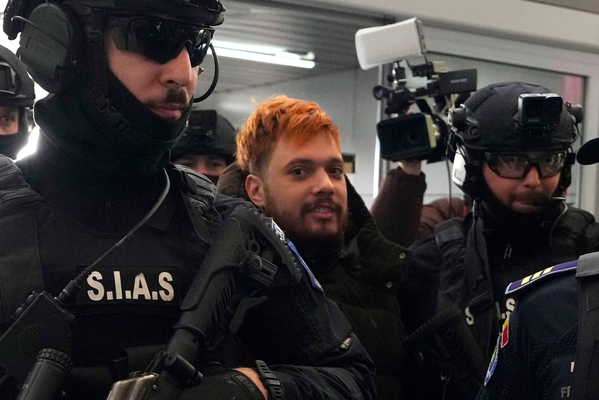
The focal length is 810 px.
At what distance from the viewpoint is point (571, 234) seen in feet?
8.04

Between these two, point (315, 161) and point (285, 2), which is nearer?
point (315, 161)

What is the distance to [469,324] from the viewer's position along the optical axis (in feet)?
7.72

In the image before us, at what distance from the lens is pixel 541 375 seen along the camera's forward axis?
1472 millimetres

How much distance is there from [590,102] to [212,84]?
3.89 m

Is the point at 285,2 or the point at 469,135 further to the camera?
the point at 285,2

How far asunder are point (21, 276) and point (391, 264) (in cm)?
133

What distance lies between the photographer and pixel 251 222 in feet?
4.73

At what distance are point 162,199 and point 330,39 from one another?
4.34 meters

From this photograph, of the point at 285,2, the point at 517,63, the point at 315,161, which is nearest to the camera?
the point at 315,161

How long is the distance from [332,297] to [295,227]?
24 centimetres

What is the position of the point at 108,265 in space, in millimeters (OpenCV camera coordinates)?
(-321, 110, 1354)

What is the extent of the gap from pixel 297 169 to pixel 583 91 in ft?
10.8

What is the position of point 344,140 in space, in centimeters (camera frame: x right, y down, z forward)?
(50, -65, 878)

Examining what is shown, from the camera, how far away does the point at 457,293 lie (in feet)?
7.98

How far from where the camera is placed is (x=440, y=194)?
452 centimetres

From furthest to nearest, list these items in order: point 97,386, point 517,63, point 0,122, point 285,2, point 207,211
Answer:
point 517,63 > point 285,2 > point 0,122 > point 207,211 > point 97,386

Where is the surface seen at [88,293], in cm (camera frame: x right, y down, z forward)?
(-35, 15, 132)

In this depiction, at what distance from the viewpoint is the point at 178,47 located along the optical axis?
1.42 m

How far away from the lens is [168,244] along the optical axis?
144 centimetres

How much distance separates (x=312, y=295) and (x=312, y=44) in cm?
467

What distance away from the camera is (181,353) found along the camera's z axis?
1.24 metres
